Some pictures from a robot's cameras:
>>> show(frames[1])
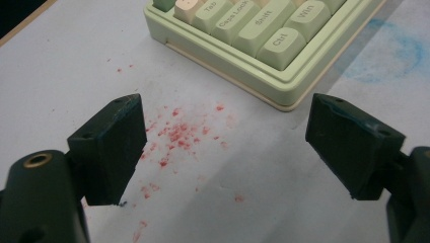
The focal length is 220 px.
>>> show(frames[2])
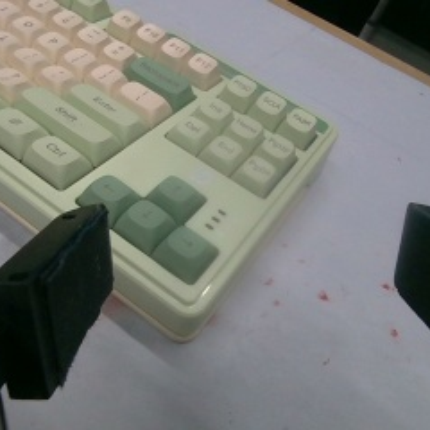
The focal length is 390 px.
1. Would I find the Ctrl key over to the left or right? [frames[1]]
right
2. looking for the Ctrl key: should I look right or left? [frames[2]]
left
